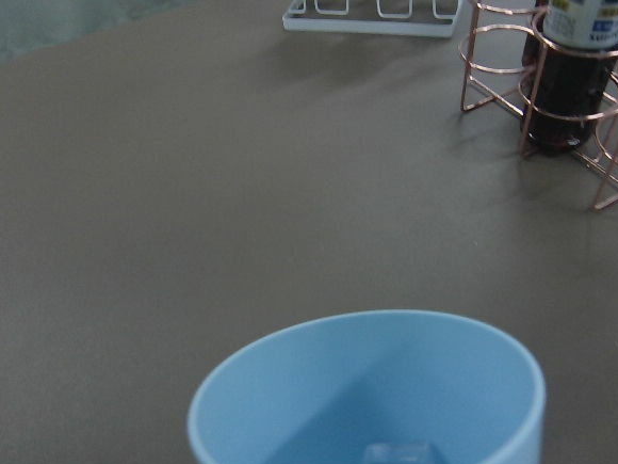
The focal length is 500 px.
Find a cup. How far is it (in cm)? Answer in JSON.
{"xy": [406, 389], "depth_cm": 18.5}
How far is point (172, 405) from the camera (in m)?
0.35
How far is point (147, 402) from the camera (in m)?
0.35
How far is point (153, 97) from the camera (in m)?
0.60
